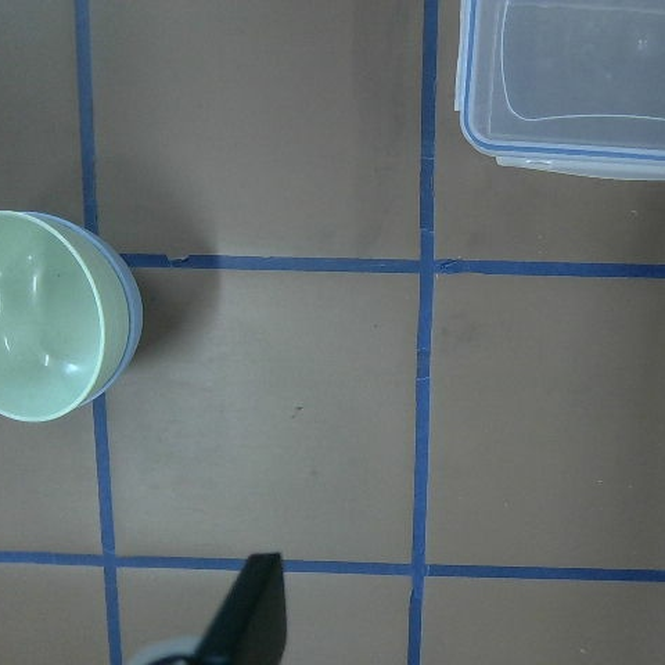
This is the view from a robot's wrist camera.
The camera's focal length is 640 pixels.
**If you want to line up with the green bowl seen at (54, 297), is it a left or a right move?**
left

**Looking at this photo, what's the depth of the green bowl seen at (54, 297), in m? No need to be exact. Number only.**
0.47

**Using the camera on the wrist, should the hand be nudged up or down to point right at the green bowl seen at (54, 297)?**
up

